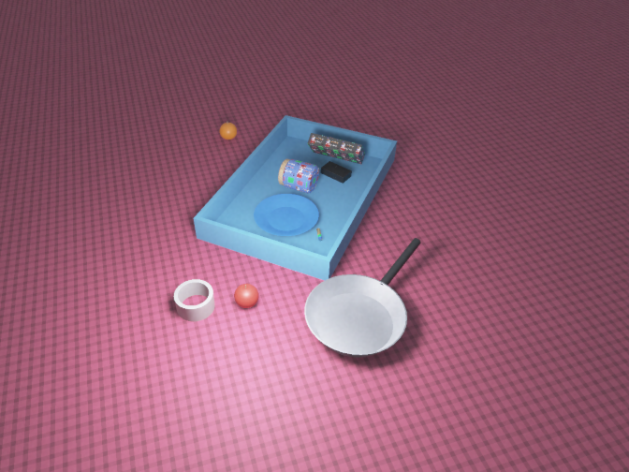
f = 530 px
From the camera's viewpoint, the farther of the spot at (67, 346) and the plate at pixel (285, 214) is the plate at pixel (285, 214).
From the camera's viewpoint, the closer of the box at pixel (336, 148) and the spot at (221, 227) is the spot at (221, 227).
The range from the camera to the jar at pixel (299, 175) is 1.6m.
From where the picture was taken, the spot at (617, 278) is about 1.4m away.
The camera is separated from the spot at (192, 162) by 1.8m.
